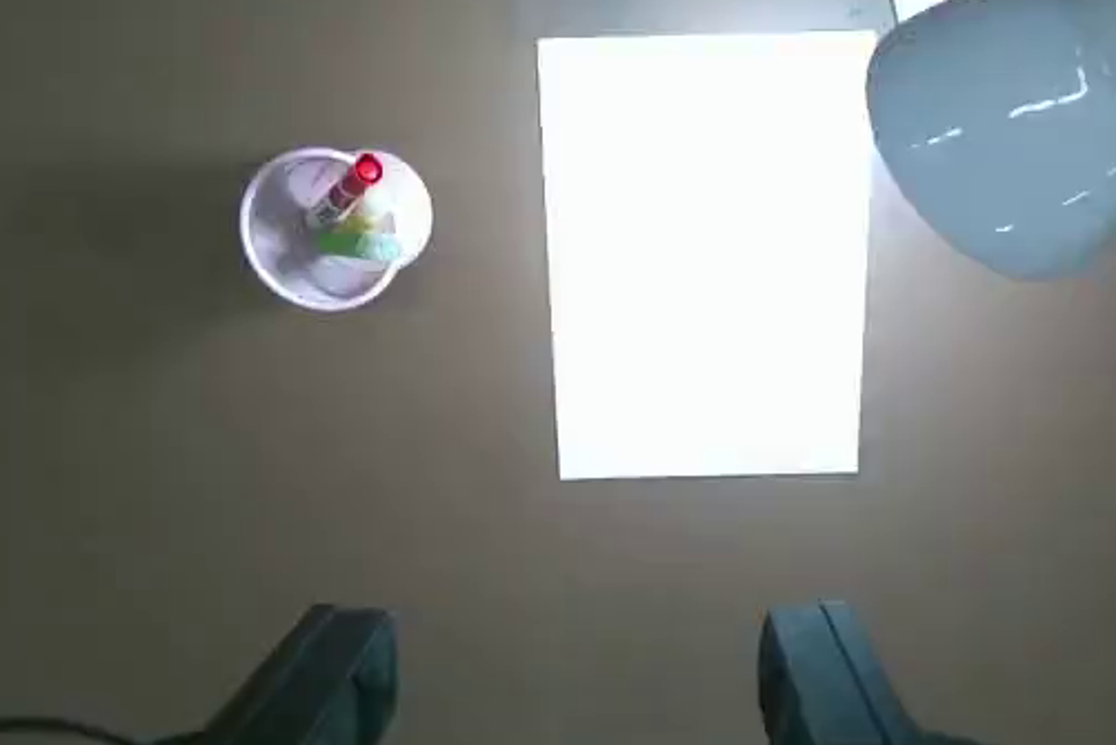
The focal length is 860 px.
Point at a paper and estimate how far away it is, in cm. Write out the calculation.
Position in the image: (705, 252)
Opposite edges: (706, 36), (714, 474)
Apparent size = √((714 - 706)² + (474 - 36)²) = 438 px
Physical size ≈ 29.6 cm
Distance from the camera = focal length × physical size / apparent size = 860 × 29.6 / 438 = 58.1 cm
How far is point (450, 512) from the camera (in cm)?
62.0
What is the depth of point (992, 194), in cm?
28.2
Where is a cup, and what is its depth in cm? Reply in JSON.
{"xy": [336, 227], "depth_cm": 48.1}
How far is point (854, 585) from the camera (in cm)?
64.1
